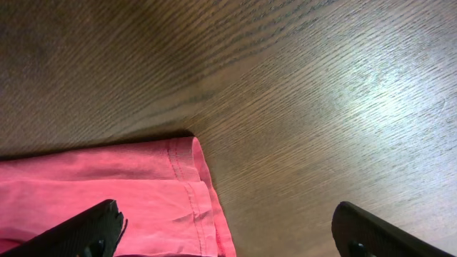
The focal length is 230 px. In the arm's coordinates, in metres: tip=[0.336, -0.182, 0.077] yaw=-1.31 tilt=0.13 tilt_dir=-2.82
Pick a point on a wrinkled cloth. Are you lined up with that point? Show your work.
Wrinkled cloth: at (151, 174)
Where the gripper would land: (226, 113)
Gap right in the picture ≈ -0.063 m
Gap up in the picture ≈ -0.058 m
Picture right, in the arm's axes = (cos(yaw), sin(yaw)) = (cos(-1.31), sin(-1.31)) = (0.258, -0.966)
Picture up, in the arm's axes = (-sin(yaw), cos(yaw)) = (0.966, 0.258)
Move = gap right × picture right + gap up × picture up = -0.063 × (0.258, -0.966) + (-0.058) × (0.966, 0.258) = (-0.072, 0.046) m
New position = tip + move = (0.336, -0.182) + (-0.072, 0.046) = (0.264, -0.136) m
Distance to move = √((-0.072)² + 0.046²) = 0.085 m
Lined up (within 0.02 m)? 0.085 ≥ 0.02, so no
